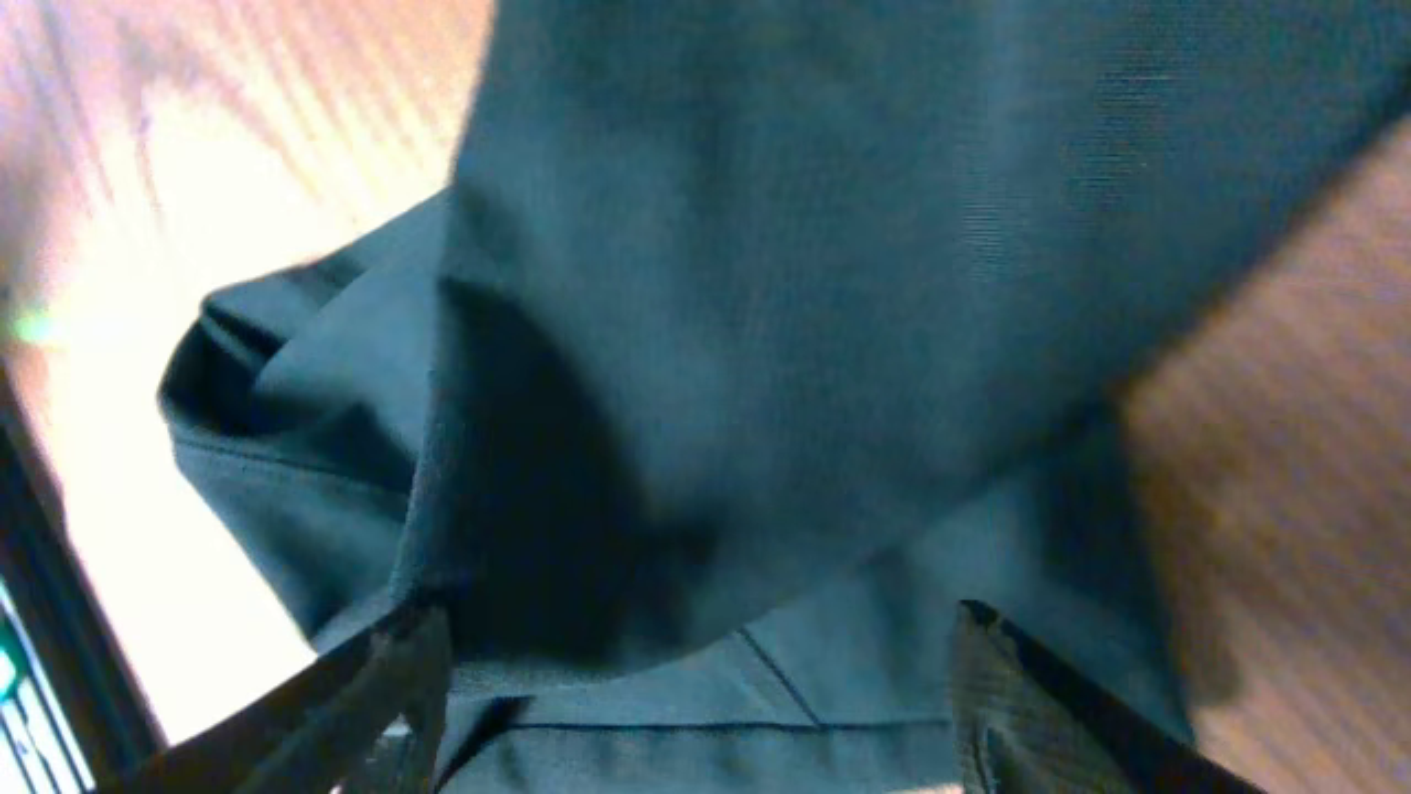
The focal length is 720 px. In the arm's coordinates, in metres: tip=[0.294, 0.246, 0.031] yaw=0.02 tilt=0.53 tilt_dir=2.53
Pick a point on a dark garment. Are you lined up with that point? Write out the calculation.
Dark garment: at (669, 409)
Where the gripper would land: (782, 571)
Error right in the image: about -0.019 m
Error up in the image: about 0.028 m
Image right, in the arm's axes = (cos(yaw), sin(yaw)) = (cos(0.02), sin(0.02)) = (1.000, 0.020)
Image up, in the arm's axes = (-sin(yaw), cos(yaw)) = (-0.020, 1.000)
Move = error right * image right + error up * image up = -0.019 * (1.000, 0.020) + 0.028 * (-0.020, 1.000) = (-0.020, 0.028) m
Target = tip + move = (0.294, 0.246) + (-0.020, 0.028) = (0.274, 0.274) m
Distance to move = sqrt((-0.020)^2 + 0.028^2) = 0.034 m
Lined up (within 0.02 m)? 0.034 >= 0.02, so no
